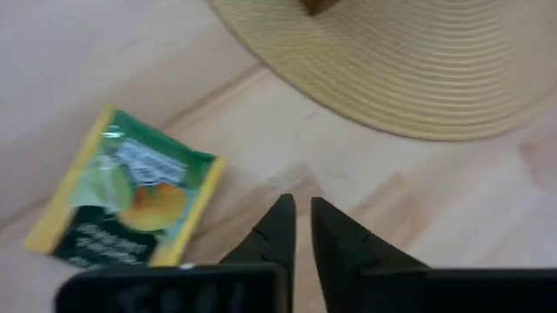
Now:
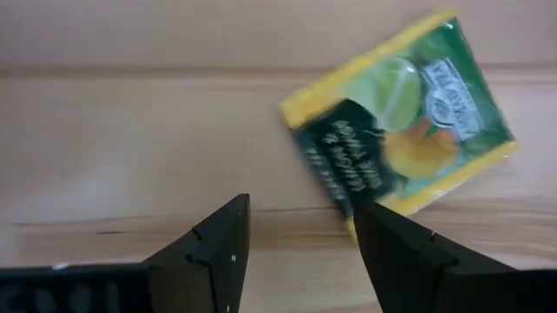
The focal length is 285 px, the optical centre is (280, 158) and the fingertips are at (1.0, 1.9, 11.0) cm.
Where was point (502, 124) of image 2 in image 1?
[198, 155]
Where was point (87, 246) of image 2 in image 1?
out of view
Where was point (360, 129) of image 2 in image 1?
[99, 221]
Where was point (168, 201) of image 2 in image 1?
out of view
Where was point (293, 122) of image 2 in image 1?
[45, 247]
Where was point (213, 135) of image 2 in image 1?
out of view
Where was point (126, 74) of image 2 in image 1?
out of view
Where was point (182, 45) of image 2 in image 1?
out of view
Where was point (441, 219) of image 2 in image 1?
[215, 238]
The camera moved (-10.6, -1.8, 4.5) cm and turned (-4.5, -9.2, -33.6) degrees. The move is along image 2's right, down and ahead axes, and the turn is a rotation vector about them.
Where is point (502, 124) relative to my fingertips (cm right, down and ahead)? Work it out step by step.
Match in image 1: (198, 155)
Lens distortion: small
Without the rotation = (198, 155) rotated by (4.5, 9.2, 33.6) degrees = (264, 103)
Shift in x = 264 - 502 = -238 px
Pixels from centre = 264 - 280 = -16 px
Depth = (focal length * move right - pixels from centre * move ahead) / shift = (285 * (-10.6) - (-16) * 4.5) / (-238) = (-3021 - (-72)) / (-238) = -2949 / (-238) = 12.4 cm
Right of the camera = (x - centre x) * depth / focal length = (502 - 280) * 12.4 / 285 = 9.7 cm
Down from the camera = (y - centre y) * depth / focal length = (124 - 158) * 12.4 / 285 = -1.5 cm
From the fingertips = (right, down, depth) - fingertips = (9.7, -1.5, 12.4) - (1.0, 1.9, 11.0) = (8.7, -3.4, 1.4) cm
Would the fingertips close on that exact spot? no
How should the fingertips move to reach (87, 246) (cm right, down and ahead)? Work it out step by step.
Match in image 1: out of view, so can't triangulate
Depth by eye: about 12.0 cm
Right of the camera = (x - centre x) * depth / focal length = (87 - 280) * 12.0 / 285 = -8.1 cm
Down from the camera = (y - centre y) * depth / focal length = (246 - 158) * 12.0 / 285 = 3.7 cm
From the fingertips = (right, down, depth) - fingertips = (-8.1, 3.7, 12.0) - (1.0, 1.9, 11.0) = (-9.1, 1.8, 1.0) cm
Would the fingertips close on that exact spot? no
